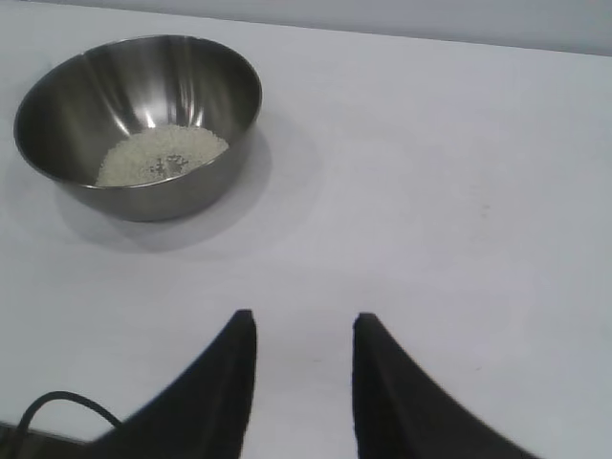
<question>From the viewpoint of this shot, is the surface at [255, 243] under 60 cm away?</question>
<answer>yes</answer>
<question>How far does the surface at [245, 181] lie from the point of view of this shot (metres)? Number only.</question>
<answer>0.468</answer>
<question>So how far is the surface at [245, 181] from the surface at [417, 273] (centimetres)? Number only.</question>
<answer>18.4</answer>
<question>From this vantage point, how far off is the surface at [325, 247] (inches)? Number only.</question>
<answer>16.3</answer>
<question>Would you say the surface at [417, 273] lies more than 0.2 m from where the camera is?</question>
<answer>yes</answer>
